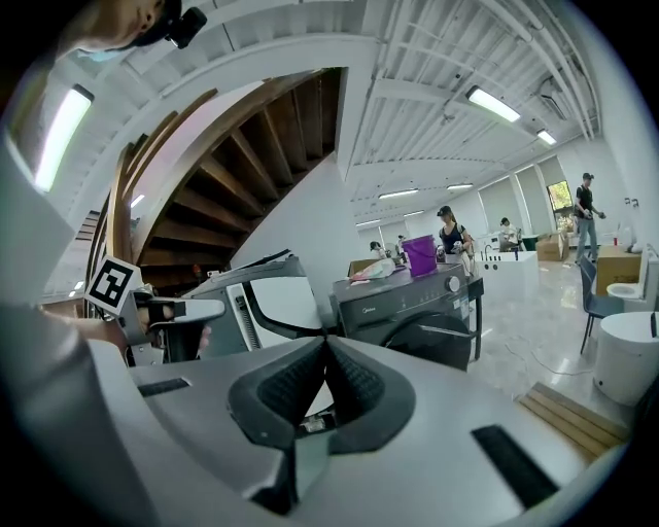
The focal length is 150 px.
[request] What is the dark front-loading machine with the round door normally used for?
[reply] Washing clothes
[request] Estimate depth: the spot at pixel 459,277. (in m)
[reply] About 0.57 metres.
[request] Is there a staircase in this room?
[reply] Yes, there is a curved wooden staircase on the left.
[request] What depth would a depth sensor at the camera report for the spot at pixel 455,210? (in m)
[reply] About 4.23 metres.
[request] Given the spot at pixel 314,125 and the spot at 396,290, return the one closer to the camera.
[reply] The spot at 396,290.
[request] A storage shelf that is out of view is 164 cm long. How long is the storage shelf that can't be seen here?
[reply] The storage shelf is 164 cm long.
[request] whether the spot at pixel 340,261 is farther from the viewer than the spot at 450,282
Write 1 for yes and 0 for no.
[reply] 1
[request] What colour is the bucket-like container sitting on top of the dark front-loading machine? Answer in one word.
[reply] Purple
